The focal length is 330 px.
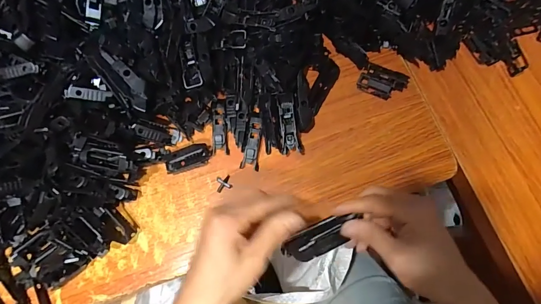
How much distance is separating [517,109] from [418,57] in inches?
4.98

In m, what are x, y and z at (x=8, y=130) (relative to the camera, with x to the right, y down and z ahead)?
(-0.277, -0.023, 0.353)

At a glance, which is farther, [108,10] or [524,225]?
[108,10]

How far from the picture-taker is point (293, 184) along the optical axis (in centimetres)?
37.5

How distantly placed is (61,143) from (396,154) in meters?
0.359

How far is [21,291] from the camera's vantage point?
35.3 cm

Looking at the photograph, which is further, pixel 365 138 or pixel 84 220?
pixel 365 138

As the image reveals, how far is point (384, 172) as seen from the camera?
1.226 feet

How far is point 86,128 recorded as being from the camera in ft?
1.163

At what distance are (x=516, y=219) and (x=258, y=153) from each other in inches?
11.24

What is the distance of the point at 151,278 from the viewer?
1.172 feet

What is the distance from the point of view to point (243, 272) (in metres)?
0.263

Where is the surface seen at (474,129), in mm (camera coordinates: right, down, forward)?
(232, -26, 379)

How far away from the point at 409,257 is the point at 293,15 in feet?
0.889

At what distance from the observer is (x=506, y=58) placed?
0.399 meters

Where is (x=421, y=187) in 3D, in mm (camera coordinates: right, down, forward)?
(164, 39, 360)

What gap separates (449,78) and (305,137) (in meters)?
0.190

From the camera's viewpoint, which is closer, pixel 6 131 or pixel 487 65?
pixel 6 131

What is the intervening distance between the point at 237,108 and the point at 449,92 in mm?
253

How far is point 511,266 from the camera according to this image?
34.6 cm

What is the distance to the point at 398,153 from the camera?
14.88 inches
